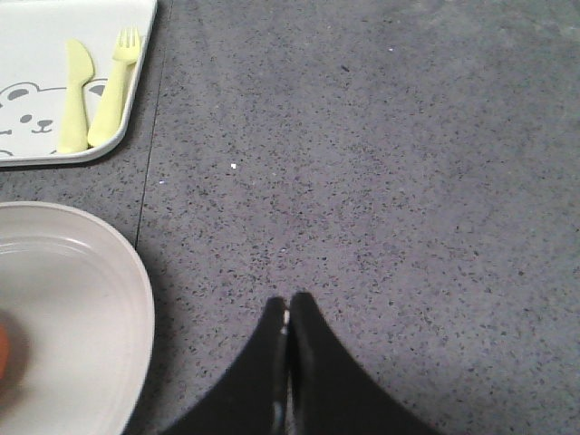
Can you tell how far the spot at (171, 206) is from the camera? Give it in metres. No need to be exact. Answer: 0.32 metres
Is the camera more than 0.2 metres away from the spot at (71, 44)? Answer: Yes
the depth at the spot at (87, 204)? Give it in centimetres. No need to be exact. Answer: 32 centimetres
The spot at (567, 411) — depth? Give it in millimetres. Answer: 225 millimetres
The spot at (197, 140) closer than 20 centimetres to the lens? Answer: No
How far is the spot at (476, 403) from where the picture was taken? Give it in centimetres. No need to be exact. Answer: 23 centimetres
